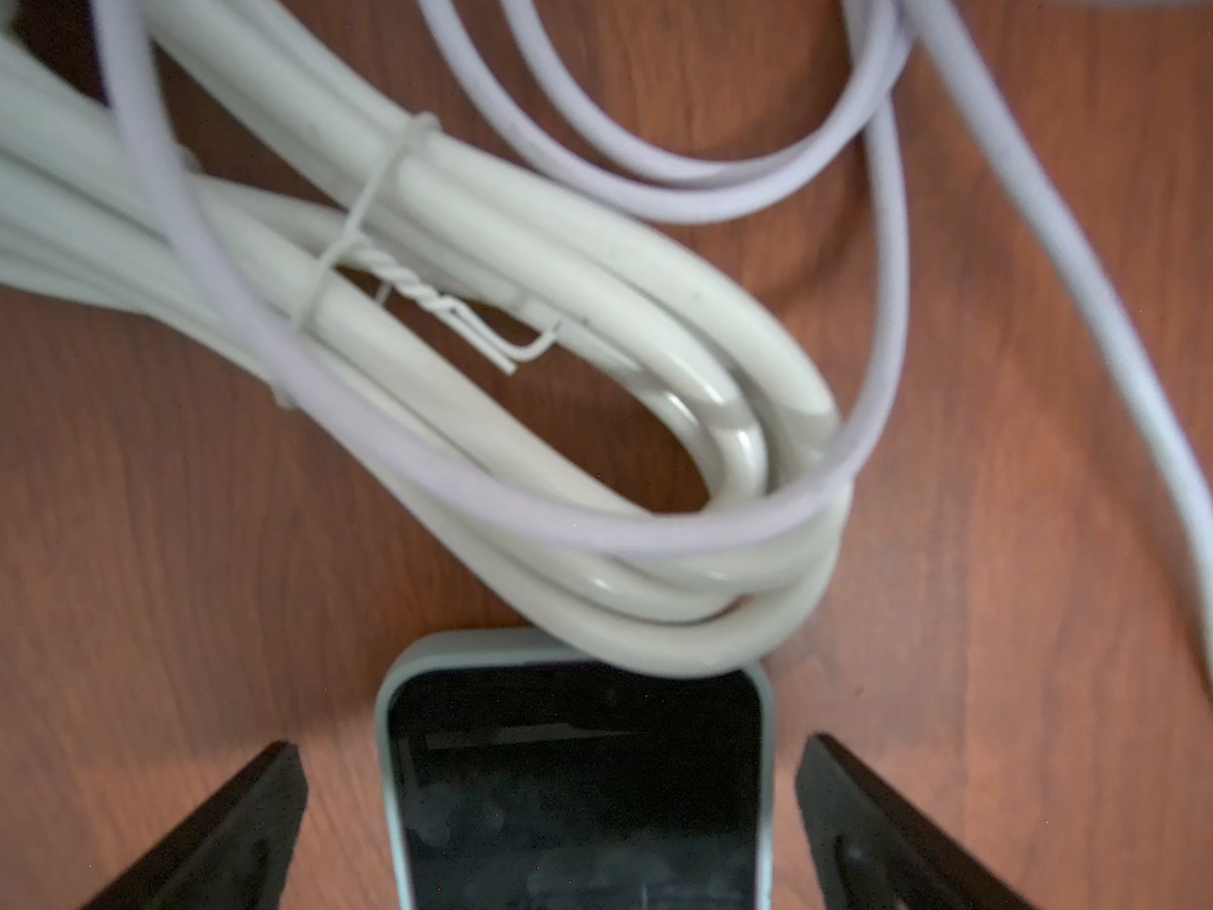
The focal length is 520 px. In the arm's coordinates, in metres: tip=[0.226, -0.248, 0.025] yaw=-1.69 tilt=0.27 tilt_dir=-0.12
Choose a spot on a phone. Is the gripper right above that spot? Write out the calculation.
Phone: at (575, 782)
Spot straight below the gripper: (558, 724)
Gap right in the picture ≈ 0.004 m
Gap up in the picture ≈ -0.014 m
Picture right, in the arm's axes = (cos(yaw), sin(yaw)) = (cos(-1.69), sin(-1.69)) = (-0.119, -0.993)
Picture up, in the arm's axes = (-sin(yaw), cos(yaw)) = (0.993, -0.119)
Move = gap right × picture right + gap up × picture up = 0.004 × (-0.119, -0.993) + (-0.014) × (0.993, -0.119) = (-0.014, -0.002) m
Target = tip + move = (0.226, -0.248) + (-0.014, -0.002) = (0.212, -0.250) m
Distance to move = √((-0.014)² + (-0.002)²) = 0.014 m
Lined up (within 0.02 m)? 0.014 < 0.02, so yes
